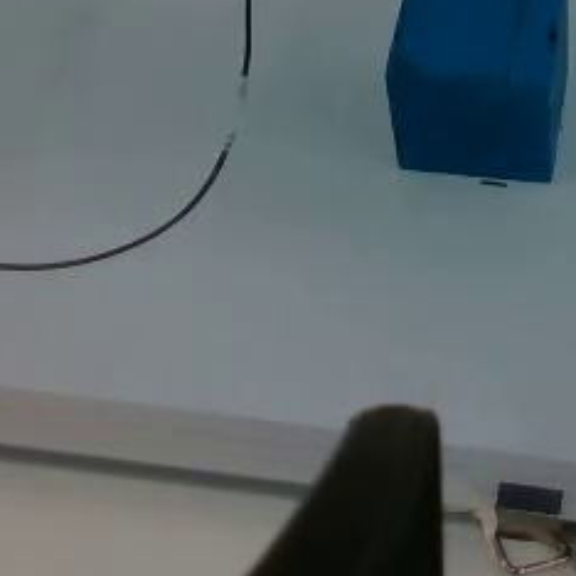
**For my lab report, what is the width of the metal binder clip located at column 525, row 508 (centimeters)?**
~1.8 cm

